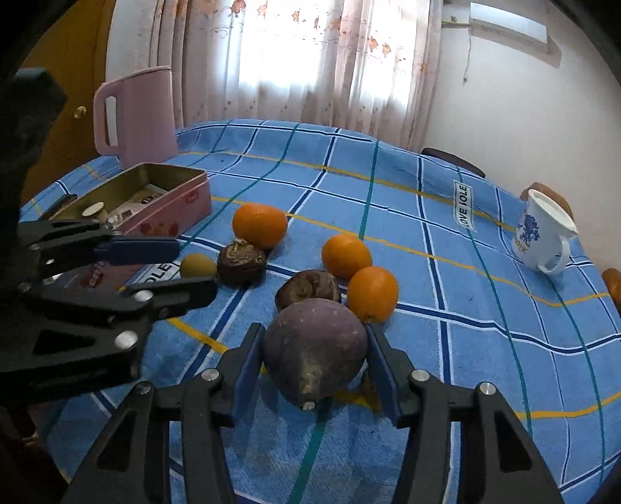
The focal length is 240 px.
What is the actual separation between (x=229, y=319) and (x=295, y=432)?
83mm

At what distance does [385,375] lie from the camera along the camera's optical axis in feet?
0.252

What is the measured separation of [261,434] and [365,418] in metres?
0.055

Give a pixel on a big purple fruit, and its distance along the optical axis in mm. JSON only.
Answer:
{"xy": [315, 349], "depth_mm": 90}

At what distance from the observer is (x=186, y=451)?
0.131 ft

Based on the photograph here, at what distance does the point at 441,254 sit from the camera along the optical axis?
0.228 meters

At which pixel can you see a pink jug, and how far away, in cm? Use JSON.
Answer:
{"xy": [136, 116], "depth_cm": 28.9}

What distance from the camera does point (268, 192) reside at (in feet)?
0.940

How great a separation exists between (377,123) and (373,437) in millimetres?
1935

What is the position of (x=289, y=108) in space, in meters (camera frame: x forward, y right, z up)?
(1.094, -0.129, 0.871)

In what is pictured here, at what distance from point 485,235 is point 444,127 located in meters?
2.277

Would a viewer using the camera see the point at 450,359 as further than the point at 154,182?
No

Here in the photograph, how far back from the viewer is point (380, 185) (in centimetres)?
33.6

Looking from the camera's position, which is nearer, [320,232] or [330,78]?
[320,232]

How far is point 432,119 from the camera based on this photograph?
6.065ft

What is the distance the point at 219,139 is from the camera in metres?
0.406

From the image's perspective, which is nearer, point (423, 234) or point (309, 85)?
point (423, 234)

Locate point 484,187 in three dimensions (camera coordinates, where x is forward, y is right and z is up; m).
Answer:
(0.311, 0.290, 0.136)

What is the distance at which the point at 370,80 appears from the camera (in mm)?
1252
